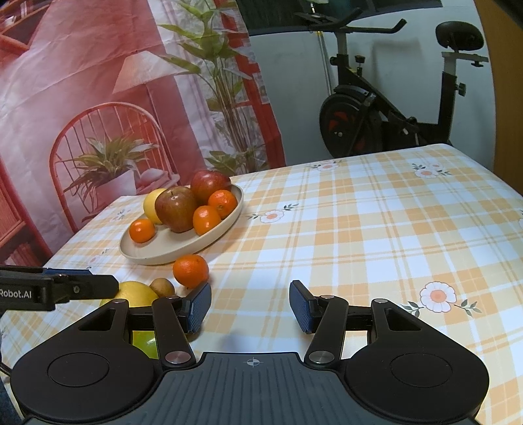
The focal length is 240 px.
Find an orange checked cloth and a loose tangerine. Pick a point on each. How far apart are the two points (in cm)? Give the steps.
Orange checked cloth: pixel (360, 229), depth ≈ 23.4 cm
Loose tangerine: pixel (190, 270), depth ≈ 22.2 cm
Difference across the image ≈ 17.3 cm
Depth difference = 23.4 - 22.2 = 1.2 cm
Distance = sqrt(difference across the image^2 + depth difference^2) = sqrt(17.3^2 + 1.2^2) = 17.3 cm
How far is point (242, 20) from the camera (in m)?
0.759
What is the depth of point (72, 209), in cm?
63.2
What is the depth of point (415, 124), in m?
0.713
